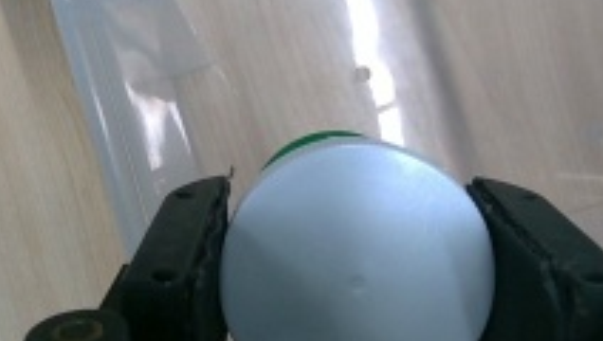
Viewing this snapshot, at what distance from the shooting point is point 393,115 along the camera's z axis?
0.232 meters

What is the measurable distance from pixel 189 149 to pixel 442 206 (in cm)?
15.7

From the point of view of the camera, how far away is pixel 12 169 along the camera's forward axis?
228 millimetres

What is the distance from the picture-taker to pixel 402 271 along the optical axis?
8.4 cm

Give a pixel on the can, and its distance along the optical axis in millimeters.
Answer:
(354, 285), 84 millimeters

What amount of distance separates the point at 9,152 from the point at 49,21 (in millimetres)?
51

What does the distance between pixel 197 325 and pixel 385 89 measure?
0.172 meters

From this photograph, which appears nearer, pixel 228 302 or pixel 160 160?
pixel 228 302

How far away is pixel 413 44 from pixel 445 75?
0.054ft

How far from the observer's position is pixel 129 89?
9.01 inches

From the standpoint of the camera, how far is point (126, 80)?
229 millimetres

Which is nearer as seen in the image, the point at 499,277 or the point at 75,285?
the point at 499,277

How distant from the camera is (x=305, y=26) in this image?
23.1 cm

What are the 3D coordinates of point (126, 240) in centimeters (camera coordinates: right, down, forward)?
(-6.4, 2.6, 22.5)

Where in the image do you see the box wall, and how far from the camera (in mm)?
[120, 115], 229 mm

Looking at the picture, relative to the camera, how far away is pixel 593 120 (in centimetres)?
23.5

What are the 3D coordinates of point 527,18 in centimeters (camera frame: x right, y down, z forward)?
(8.5, -5.7, 23.4)

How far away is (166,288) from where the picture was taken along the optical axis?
71 millimetres
